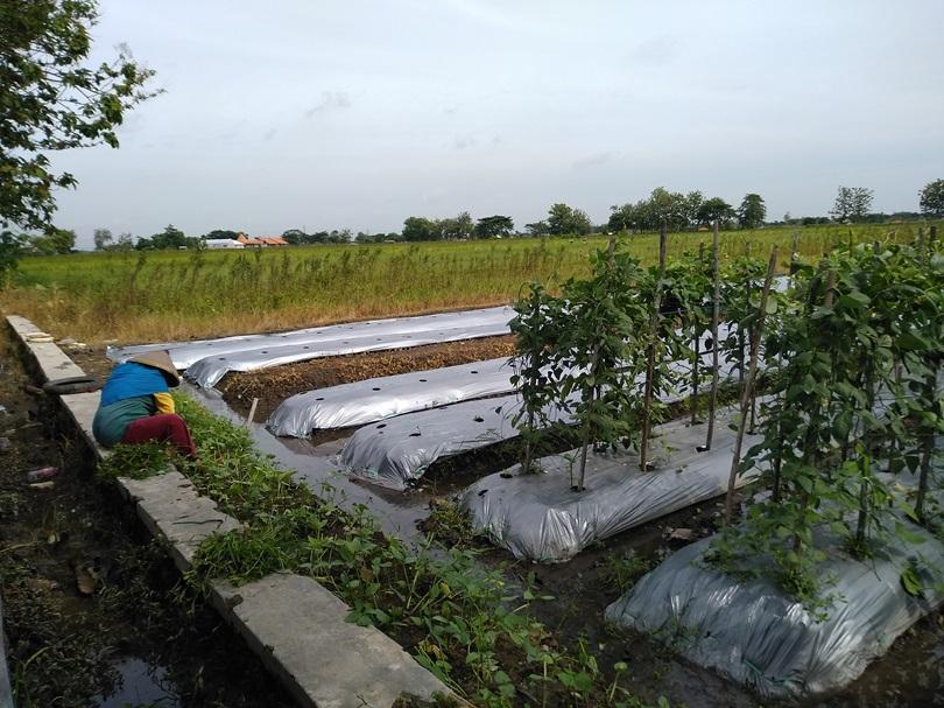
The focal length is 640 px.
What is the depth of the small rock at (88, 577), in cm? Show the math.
Opposite edges: (86, 563), (86, 595)
Actual size: about 17.8 cm
Apparent size = 595 - 563 = 32 px
Distance from the camera = focal length * actual size / apparent size = 640 * 17.8 / 32 = 356.0 cm
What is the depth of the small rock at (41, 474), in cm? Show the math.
Opposite edges: (27, 478), (58, 472)
Actual size: about 25.1 cm
Apparent size = sqrt((58 - 27)^2 + (478 - 472)^2) = 32 px
Distance from the camera = focal length * actual size / apparent size = 640 * 25.1 / 32 = 502.0 cm
